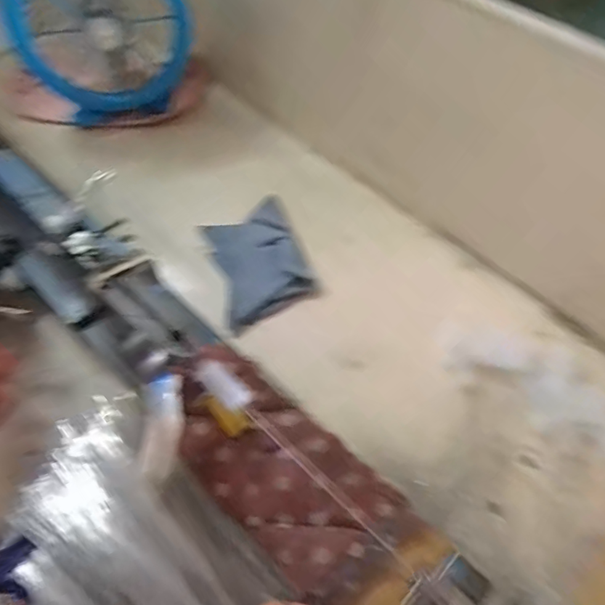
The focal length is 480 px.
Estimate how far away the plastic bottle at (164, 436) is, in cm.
41.1
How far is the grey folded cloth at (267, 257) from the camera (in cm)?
59.4
